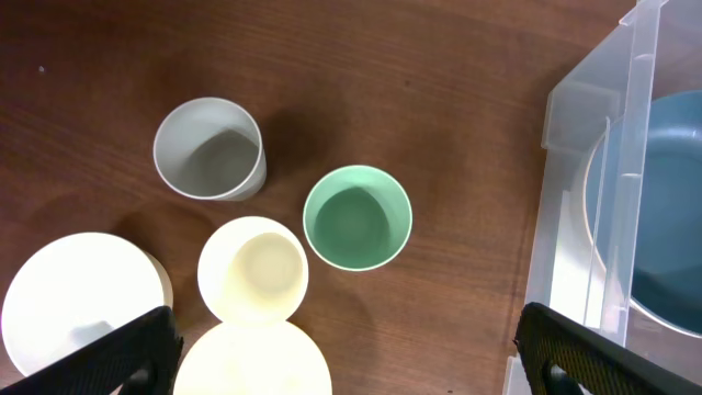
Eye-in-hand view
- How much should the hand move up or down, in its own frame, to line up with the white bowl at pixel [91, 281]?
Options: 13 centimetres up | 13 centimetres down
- 13 centimetres down
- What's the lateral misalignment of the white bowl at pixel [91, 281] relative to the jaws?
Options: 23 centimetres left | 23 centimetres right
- 23 centimetres left
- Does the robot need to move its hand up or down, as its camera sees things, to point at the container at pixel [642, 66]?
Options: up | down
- up
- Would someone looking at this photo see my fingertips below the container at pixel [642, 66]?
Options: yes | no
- yes
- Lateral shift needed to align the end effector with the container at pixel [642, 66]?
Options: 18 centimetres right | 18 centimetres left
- 18 centimetres right
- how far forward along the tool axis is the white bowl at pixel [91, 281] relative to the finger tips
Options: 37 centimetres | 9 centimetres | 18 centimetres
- 18 centimetres
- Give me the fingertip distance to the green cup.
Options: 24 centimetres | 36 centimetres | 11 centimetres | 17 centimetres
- 24 centimetres
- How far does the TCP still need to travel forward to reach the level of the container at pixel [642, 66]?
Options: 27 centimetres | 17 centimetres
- 17 centimetres
